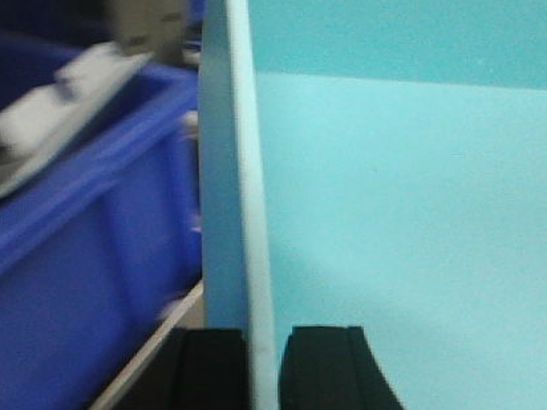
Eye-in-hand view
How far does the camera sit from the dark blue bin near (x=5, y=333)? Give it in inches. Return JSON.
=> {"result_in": 14.7}
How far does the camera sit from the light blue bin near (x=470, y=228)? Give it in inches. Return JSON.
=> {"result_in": 8.9}
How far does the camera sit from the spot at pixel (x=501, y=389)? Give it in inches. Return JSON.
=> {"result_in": 7.9}
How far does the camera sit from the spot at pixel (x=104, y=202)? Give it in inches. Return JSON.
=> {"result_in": 16.1}
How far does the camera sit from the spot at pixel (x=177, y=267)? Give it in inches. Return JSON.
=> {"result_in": 20.4}
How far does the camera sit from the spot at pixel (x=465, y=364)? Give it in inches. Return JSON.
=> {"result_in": 7.9}
